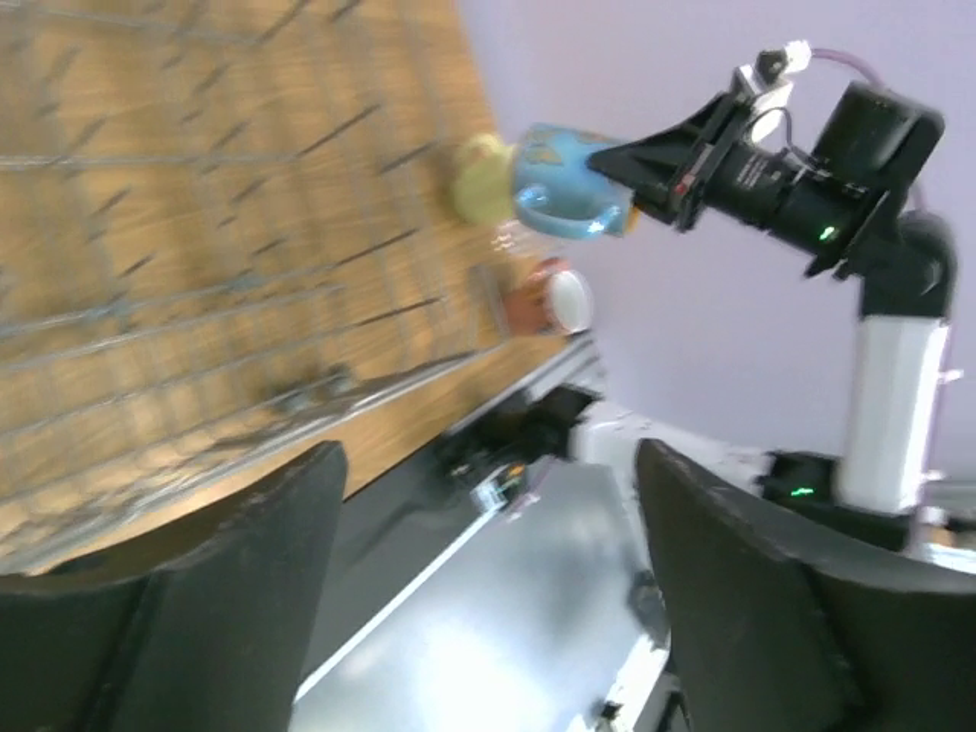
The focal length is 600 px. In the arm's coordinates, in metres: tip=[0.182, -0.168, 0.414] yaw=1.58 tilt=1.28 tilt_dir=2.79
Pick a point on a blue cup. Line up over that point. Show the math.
Blue cup: pixel (565, 199)
Spot straight below the gripper: (47, 485)
Offset right in the picture ~ 0.273 m
Offset up in the picture ~ 0.238 m
Picture right, in the arm's axes = (cos(yaw), sin(yaw)) = (cos(1.58), sin(1.58)) = (-0.009, 1.000)
Picture up, in the arm's axes = (-sin(yaw), cos(yaw)) = (-1.000, -0.009)
Move = offset right * picture right + offset up * picture up = 0.273 * (-0.009, 1.000) + 0.238 * (-1.000, -0.009) = (-0.240, 0.271) m
Target = tip + move = (0.182, -0.168) + (-0.240, 0.271) = (-0.058, 0.103) m
Distance to move = sqrt((-0.240)**2 + 0.271**2) = 0.362 m
Lined up before moving (within 0.02 m)? 0.362 >= 0.02, so no
